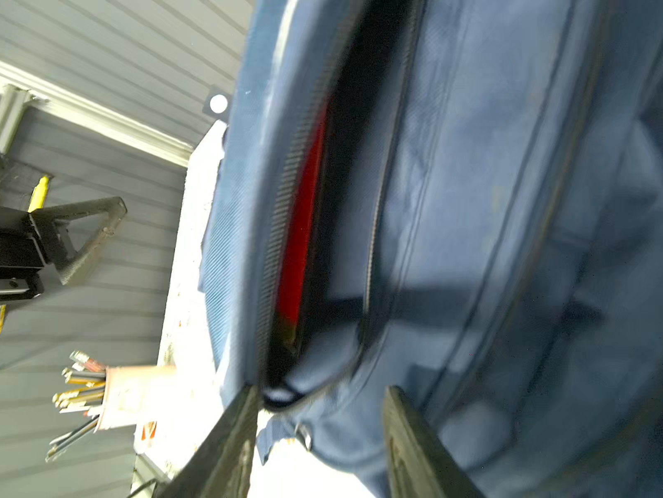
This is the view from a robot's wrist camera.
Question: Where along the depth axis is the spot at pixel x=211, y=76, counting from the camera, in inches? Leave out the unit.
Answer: 23.4

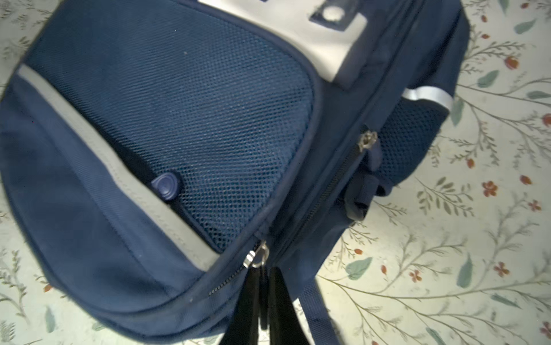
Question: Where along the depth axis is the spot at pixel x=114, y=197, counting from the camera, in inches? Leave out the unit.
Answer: 4.1

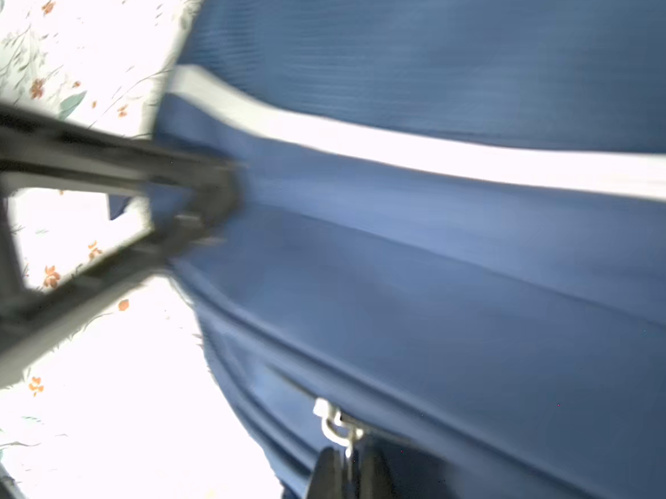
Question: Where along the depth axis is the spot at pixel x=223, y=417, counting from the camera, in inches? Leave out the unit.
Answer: 9.4

